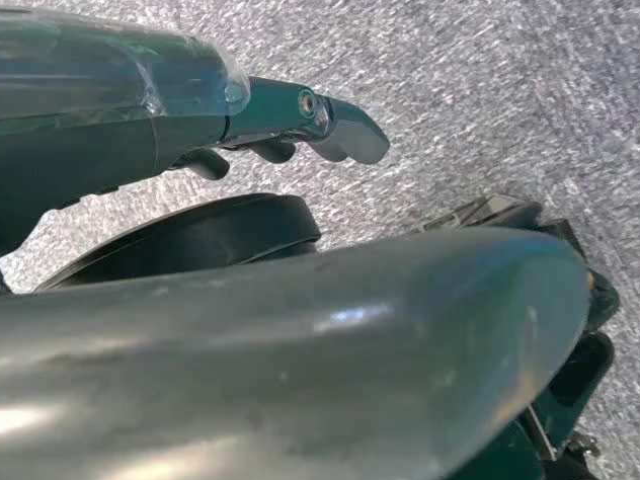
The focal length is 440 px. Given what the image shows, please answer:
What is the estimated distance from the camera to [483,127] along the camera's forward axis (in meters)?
0.434

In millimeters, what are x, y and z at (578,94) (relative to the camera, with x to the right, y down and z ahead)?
(227, -128, 402)

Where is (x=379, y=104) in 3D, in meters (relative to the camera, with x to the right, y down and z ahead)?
(0.062, -0.143, 0.470)

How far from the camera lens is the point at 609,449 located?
0.423 metres

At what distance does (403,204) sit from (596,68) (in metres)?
0.203

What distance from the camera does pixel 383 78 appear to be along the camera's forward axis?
1.525 ft

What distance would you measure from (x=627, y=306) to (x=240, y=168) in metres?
0.426

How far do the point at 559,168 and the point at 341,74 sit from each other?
23.6cm

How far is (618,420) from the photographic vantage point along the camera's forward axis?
0.418 m

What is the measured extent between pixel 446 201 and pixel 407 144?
7.1 cm

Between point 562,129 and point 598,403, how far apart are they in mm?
256

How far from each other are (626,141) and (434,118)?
162mm

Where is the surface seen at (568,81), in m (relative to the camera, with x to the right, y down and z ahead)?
(0.219, -0.140, 0.403)

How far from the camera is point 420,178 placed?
462 millimetres

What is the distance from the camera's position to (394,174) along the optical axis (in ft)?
1.549

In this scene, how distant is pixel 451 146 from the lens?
0.447 metres

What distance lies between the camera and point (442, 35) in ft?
1.436

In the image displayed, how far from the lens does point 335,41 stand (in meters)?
0.478
